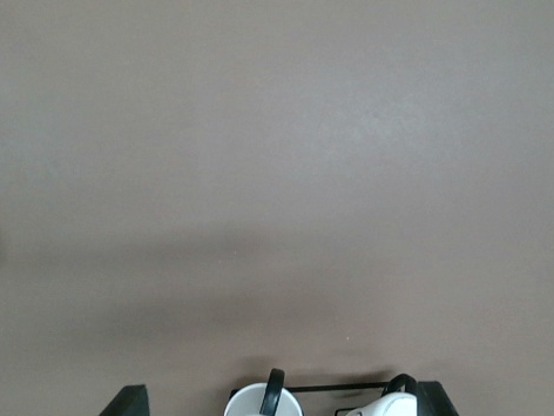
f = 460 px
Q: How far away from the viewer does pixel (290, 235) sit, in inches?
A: 23 in
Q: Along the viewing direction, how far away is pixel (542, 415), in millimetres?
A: 589 mm
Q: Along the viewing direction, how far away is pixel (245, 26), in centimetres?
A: 56 cm
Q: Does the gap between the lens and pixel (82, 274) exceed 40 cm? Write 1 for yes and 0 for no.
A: 1
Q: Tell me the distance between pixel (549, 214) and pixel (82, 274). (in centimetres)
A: 61 cm
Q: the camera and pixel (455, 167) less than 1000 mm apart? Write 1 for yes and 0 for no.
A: 1
